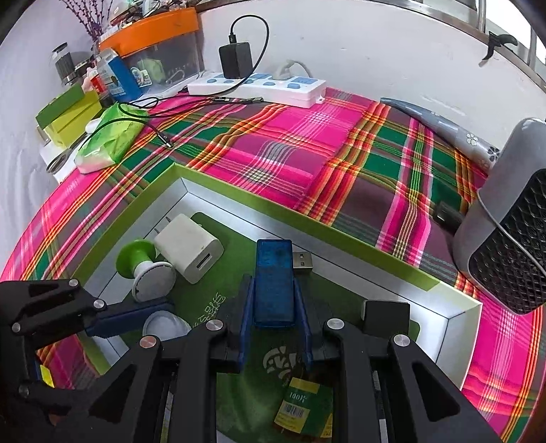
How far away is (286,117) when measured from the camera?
0.26 meters

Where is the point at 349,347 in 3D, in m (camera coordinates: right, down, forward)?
(0.027, 0.043, 0.063)

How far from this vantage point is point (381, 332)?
8.8 centimetres

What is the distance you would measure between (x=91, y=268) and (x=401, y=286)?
21.2cm

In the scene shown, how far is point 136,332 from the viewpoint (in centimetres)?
11.4

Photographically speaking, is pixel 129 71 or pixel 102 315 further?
pixel 129 71

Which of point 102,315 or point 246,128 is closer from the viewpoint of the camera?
point 102,315

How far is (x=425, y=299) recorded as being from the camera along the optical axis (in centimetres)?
10.3

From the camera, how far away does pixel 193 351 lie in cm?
6.1

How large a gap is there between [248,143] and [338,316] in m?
0.18

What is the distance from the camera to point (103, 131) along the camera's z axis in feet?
0.74

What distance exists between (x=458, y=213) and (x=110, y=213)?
340mm

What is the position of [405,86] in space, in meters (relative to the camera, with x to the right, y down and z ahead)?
(0.268, -0.278, 0.322)

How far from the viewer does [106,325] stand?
0.08m

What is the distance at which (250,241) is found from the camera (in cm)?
15.1

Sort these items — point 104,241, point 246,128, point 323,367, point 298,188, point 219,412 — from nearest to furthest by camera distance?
1. point 323,367
2. point 219,412
3. point 104,241
4. point 298,188
5. point 246,128

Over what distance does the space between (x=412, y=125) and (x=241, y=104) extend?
257mm
